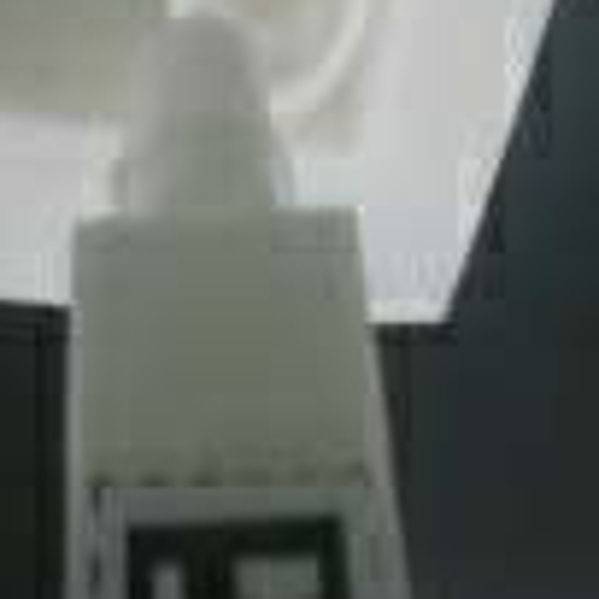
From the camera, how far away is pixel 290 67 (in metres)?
0.15

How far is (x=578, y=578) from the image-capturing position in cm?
30.1

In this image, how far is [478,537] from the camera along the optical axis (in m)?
0.28

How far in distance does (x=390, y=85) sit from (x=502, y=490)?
13.3cm

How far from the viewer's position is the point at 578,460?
27.1 centimetres

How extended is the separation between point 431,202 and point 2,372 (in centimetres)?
11.0

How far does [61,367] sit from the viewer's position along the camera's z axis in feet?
0.73

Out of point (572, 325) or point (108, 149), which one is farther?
point (572, 325)

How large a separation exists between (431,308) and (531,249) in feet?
0.17

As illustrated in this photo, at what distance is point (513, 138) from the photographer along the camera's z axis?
0.21 m

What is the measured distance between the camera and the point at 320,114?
0.537 ft

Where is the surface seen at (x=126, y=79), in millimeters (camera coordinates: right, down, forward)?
(-29, -21, 156)

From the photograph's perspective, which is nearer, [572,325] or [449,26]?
[449,26]

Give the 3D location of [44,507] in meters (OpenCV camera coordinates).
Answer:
(-0.070, 0.032, 0.249)

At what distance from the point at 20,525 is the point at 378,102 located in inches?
5.53

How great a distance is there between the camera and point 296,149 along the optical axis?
16.1cm

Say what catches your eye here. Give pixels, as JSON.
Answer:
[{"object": "leg", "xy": [237, 525]}]
